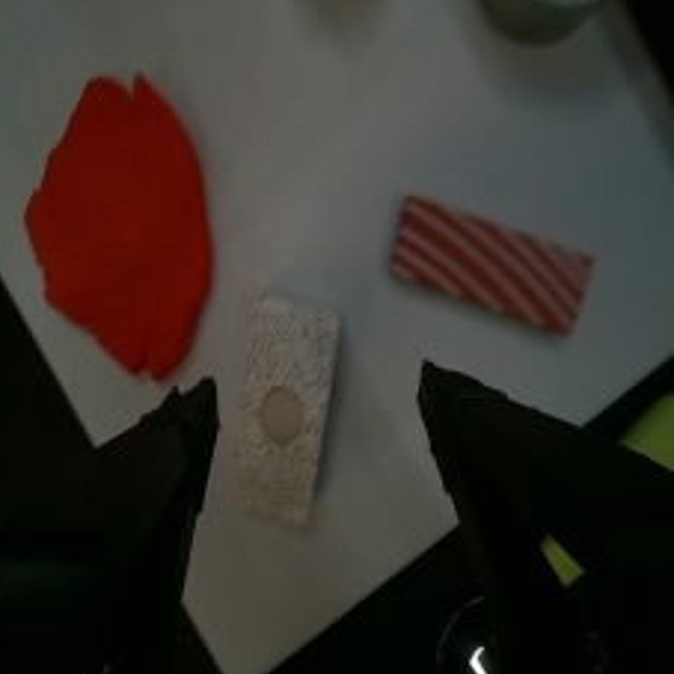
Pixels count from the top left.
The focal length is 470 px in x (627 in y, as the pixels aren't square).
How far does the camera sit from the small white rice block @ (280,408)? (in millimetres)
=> It's roughly 198 millimetres from the lens.
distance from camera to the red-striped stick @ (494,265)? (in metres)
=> Estimated at 0.186 metres.
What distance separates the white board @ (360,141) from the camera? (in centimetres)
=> About 20.0 centimetres from the camera.
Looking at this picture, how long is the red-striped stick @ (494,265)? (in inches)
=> Around 3.0 inches, longest side.
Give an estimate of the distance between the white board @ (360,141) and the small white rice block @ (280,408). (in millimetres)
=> It comes to 92 millimetres.
